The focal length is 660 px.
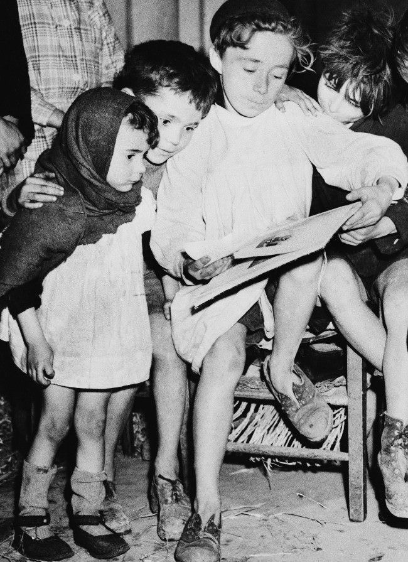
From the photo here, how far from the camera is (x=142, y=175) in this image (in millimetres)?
1929

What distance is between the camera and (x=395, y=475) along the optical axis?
1649 millimetres

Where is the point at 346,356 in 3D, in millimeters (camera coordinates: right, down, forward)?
(406, 214, 1876)

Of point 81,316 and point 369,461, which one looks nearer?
point 81,316

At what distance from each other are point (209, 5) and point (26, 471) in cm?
215

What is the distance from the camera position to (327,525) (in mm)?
1858

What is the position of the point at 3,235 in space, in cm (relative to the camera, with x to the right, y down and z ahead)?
(-50, -11, 163)

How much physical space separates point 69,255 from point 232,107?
2.04 feet

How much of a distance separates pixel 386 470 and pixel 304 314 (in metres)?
0.44

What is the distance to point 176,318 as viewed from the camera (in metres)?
1.87

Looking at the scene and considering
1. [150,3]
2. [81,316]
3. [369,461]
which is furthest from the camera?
[150,3]

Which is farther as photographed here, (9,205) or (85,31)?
(85,31)

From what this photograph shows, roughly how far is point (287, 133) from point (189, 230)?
39cm

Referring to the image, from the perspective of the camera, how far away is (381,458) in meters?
1.68

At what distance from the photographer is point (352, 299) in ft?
5.77

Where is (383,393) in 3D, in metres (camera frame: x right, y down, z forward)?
(0.56, 0.35, 2.04)

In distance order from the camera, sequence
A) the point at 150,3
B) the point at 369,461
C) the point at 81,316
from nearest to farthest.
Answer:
the point at 81,316 < the point at 369,461 < the point at 150,3

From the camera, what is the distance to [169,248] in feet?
6.09

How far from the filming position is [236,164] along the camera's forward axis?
6.04 ft

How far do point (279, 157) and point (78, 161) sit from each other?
0.56 m

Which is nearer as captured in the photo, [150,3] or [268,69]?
[268,69]

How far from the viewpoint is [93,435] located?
1.75 meters

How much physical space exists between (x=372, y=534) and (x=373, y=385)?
47cm
